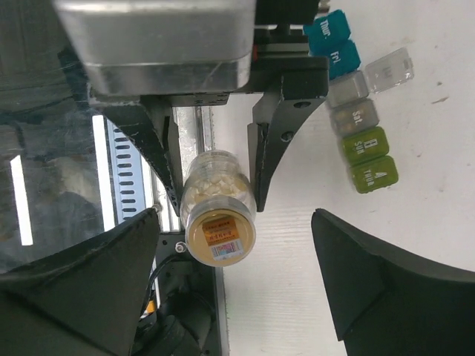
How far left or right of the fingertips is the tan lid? Maybe 9 millimetres to the left.
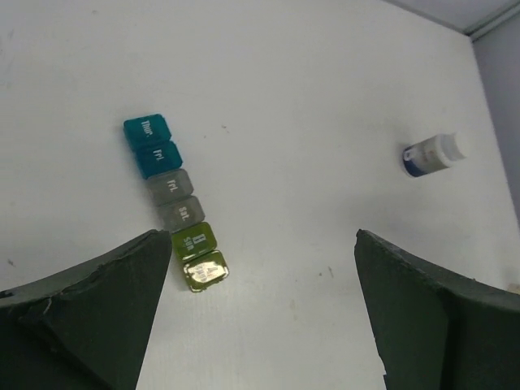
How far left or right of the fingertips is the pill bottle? Maybe 246 millimetres to the right.
